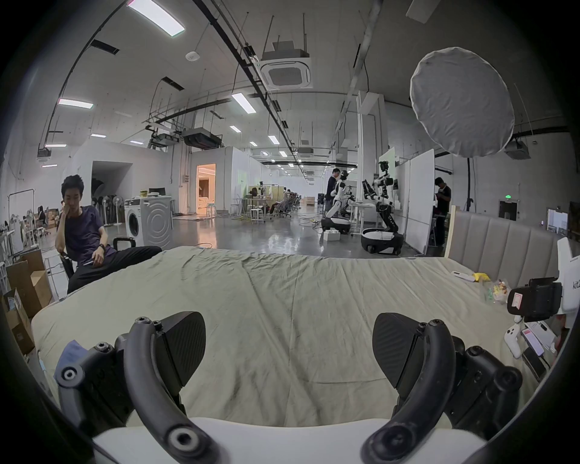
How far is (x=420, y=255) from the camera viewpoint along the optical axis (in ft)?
7.36

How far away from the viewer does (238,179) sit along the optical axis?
697.8 centimetres

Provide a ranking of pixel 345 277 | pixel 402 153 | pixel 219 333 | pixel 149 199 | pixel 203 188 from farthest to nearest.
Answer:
pixel 203 188 → pixel 402 153 → pixel 149 199 → pixel 345 277 → pixel 219 333

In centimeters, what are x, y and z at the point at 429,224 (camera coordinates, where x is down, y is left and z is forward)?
(-12.5, -218.7, 212.6)

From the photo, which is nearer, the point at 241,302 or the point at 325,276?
the point at 241,302

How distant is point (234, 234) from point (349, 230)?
289.8cm

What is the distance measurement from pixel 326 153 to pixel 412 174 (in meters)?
5.31

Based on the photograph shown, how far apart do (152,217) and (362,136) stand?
6371 mm

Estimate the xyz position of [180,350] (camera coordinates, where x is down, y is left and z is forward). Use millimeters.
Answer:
(63, 59, 66)

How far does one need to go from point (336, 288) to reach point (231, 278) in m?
0.43

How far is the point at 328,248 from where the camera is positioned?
2.89 meters

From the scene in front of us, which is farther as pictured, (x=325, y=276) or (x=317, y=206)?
(x=317, y=206)

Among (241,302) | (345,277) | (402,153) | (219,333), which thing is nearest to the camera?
(219,333)

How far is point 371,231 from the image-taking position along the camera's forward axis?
2.70 metres

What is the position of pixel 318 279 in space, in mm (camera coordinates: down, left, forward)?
(200, -121, 707)

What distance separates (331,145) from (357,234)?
524.6 cm

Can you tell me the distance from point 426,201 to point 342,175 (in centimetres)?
206.6

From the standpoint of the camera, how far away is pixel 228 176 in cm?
661.1

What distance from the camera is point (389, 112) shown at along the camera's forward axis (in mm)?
5031

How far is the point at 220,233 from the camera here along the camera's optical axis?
12.775ft

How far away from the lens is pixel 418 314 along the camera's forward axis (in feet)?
1.39

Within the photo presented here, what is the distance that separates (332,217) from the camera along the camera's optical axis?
4.10m

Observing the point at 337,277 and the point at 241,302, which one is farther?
the point at 337,277
